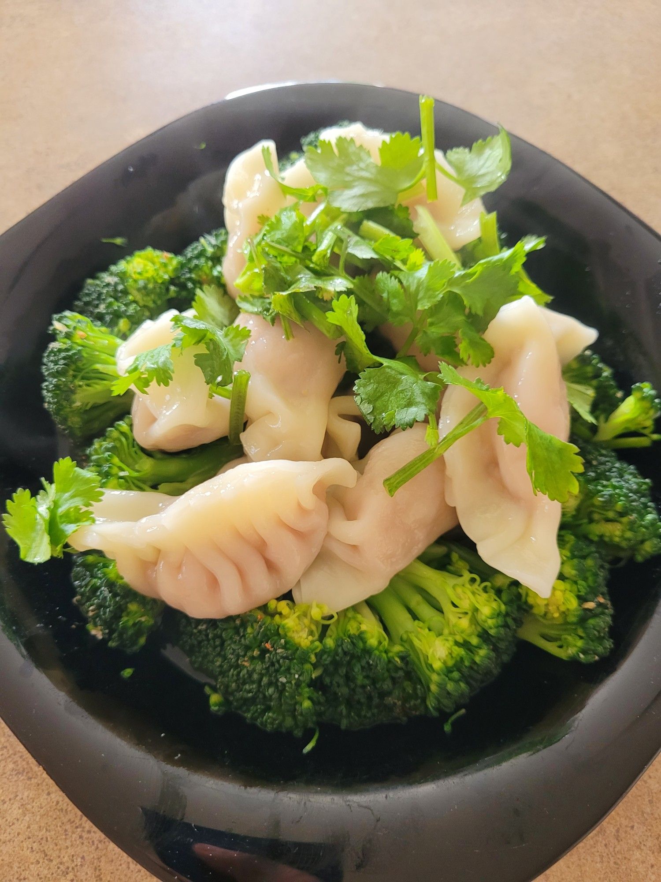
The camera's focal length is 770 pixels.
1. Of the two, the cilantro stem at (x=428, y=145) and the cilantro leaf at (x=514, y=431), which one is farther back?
The cilantro stem.
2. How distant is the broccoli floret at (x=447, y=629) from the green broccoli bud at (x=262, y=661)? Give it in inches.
Roughly 2.1 in.
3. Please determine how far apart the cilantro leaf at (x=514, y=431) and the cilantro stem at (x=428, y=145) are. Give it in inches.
Roughly 3.7 in.
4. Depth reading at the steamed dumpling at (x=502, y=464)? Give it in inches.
Roughly 8.9 in.
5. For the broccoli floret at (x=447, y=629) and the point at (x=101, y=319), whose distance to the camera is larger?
The point at (x=101, y=319).
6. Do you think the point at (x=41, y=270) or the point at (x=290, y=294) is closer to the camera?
The point at (x=290, y=294).
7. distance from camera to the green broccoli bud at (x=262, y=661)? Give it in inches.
Roughly 8.5 in.
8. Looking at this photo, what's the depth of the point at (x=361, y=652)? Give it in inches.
Roughly 8.5 in.
